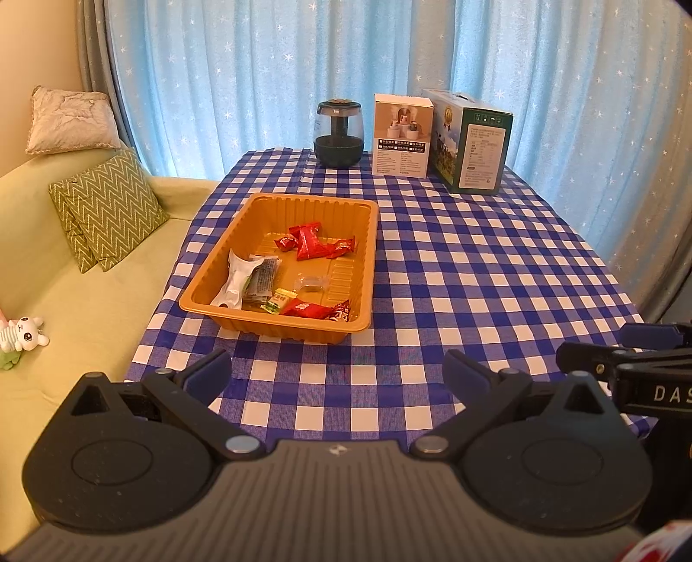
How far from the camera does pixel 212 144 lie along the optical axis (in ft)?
3.791

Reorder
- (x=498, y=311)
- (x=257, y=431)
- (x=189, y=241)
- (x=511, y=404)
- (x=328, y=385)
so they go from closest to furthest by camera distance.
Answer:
1. (x=511, y=404)
2. (x=257, y=431)
3. (x=328, y=385)
4. (x=498, y=311)
5. (x=189, y=241)

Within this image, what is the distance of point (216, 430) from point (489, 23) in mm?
1048

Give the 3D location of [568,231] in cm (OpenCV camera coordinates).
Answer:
(50.8, -9.3, 57.4)

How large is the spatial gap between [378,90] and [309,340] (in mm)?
878

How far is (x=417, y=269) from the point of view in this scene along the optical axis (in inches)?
18.98

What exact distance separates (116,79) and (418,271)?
4.771 ft

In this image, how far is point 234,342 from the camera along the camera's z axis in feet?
1.219

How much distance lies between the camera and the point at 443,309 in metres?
0.418

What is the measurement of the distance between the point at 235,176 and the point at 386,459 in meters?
0.773

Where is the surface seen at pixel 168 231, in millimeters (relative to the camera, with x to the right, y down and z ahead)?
(-662, -164, 1140)

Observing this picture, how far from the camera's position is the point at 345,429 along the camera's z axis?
0.295 meters

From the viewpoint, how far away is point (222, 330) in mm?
384

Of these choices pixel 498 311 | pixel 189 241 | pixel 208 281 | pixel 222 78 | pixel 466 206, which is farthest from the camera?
pixel 222 78

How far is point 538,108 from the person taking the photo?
77.4 cm

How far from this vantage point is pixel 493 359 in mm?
352

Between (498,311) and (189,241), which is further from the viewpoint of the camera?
(189,241)

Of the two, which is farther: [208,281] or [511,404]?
[208,281]

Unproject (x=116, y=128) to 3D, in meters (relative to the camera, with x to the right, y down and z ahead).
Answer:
(-0.949, -0.624, 1.039)

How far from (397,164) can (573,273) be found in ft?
1.507

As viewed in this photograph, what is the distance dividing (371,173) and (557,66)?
71.0 centimetres

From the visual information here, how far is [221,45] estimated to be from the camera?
2.792ft

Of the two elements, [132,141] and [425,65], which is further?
[132,141]
